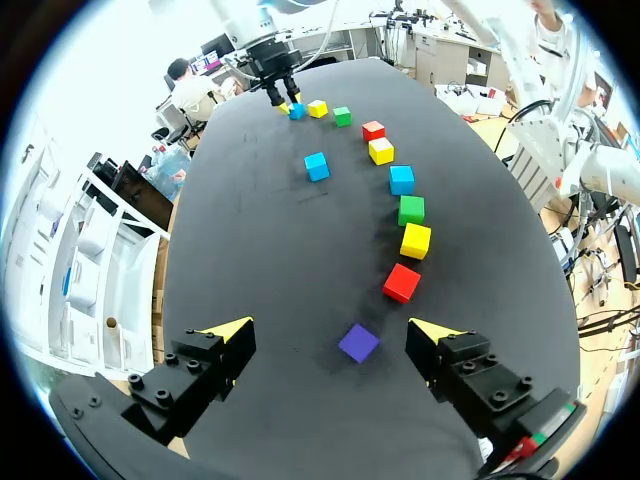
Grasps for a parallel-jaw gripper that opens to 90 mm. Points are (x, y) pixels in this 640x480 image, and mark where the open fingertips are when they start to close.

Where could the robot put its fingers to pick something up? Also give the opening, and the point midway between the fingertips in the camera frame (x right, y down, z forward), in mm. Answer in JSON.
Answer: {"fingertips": [[394, 240], [433, 250]], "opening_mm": 52, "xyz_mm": [103, 0, 244]}

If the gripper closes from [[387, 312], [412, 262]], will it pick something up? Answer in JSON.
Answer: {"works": true}

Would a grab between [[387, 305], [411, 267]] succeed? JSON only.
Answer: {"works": true}

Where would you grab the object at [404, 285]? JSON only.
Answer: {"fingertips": [[380, 275], [419, 296]]}

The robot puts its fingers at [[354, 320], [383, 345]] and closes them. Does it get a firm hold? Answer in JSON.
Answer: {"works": true}

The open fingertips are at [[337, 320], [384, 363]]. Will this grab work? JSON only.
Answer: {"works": true}

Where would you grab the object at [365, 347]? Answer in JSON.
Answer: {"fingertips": [[342, 327], [377, 357]]}

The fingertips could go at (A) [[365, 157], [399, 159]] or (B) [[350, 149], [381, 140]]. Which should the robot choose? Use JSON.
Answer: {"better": "A", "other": "misses"}

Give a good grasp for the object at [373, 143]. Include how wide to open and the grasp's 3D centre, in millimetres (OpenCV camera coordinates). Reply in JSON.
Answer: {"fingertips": [[364, 159], [396, 150]], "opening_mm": 59, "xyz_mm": [84, -148, 318]}

